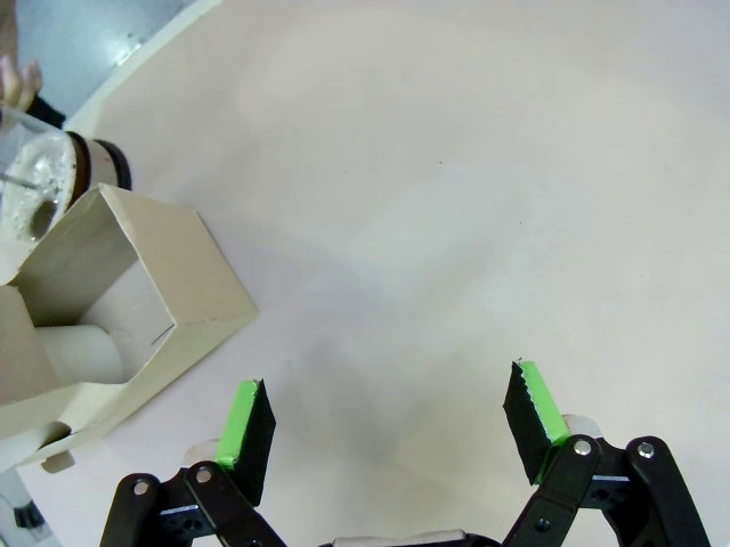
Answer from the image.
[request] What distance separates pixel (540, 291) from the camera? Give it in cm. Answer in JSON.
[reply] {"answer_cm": 22.8}
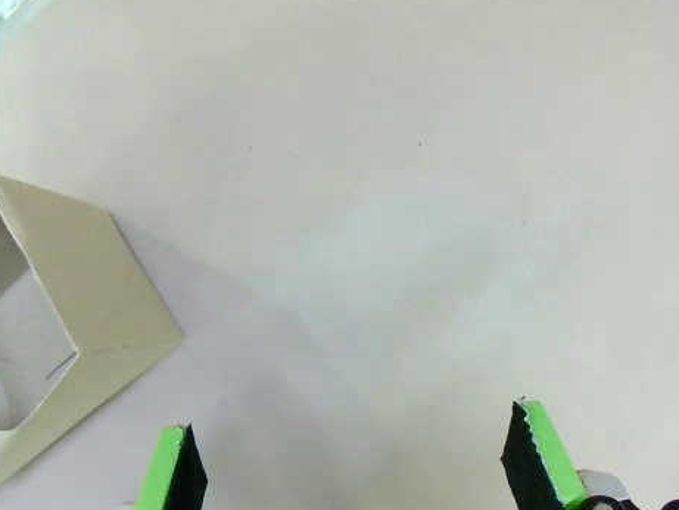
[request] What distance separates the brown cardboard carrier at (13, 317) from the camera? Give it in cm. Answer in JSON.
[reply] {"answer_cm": 25.7}
